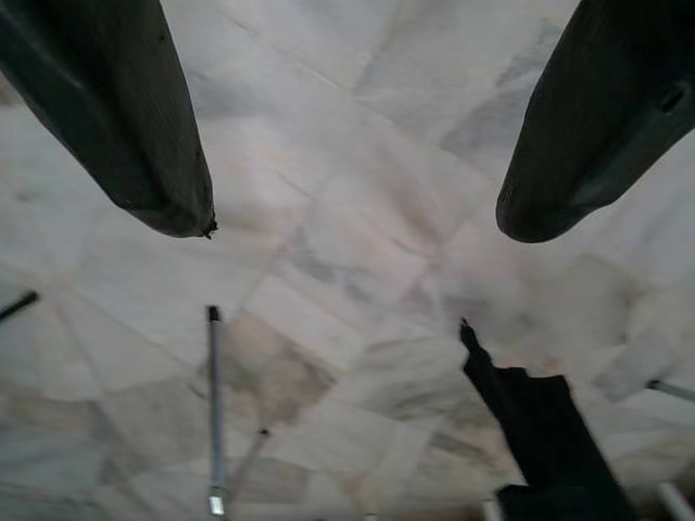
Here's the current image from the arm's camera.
Operator: What distance is the surface at (x=220, y=24) from the camera at in centimeters?
Robot: about 62.5 centimetres
Operator: Which one is less deep in the scene, the surface at (x=279, y=27) or the surface at (x=219, y=312)?
Robot: the surface at (x=279, y=27)
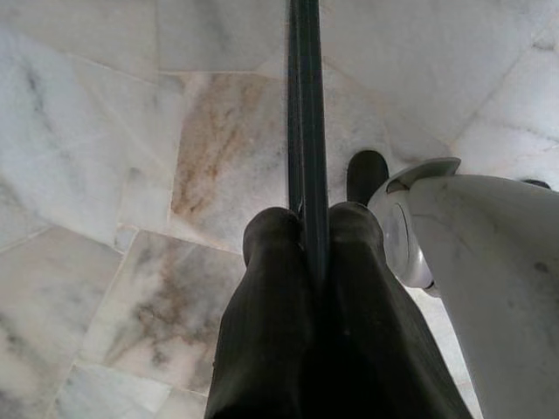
Operator: What distance is the surface at (x=268, y=201) from the camera at in centimeters?
Robot: about 62.3 centimetres
Operator: Which one is less deep in the scene, the surface at (x=362, y=278) or the surface at (x=346, y=120)?
Robot: the surface at (x=362, y=278)
